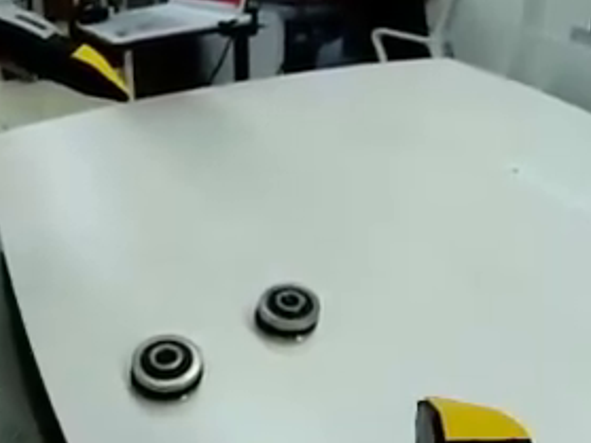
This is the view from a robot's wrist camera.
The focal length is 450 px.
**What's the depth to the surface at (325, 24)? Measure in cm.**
~206.7 cm

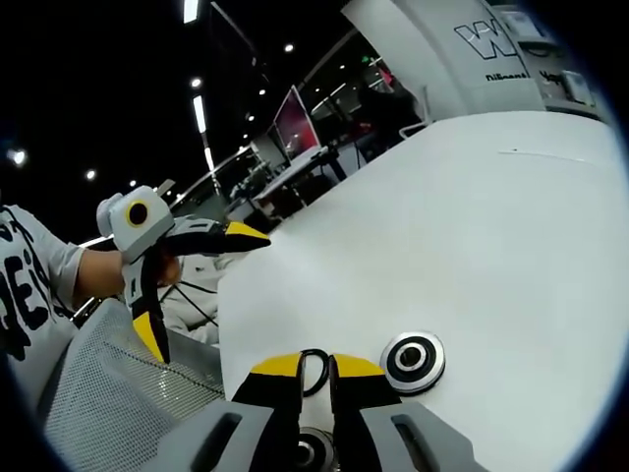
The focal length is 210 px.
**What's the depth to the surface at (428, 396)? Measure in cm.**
~9.0 cm

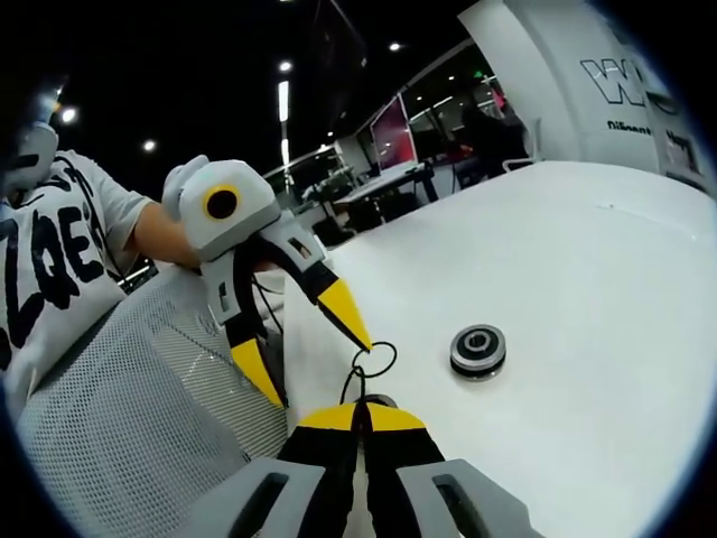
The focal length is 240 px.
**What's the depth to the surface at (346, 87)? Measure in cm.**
~277.9 cm

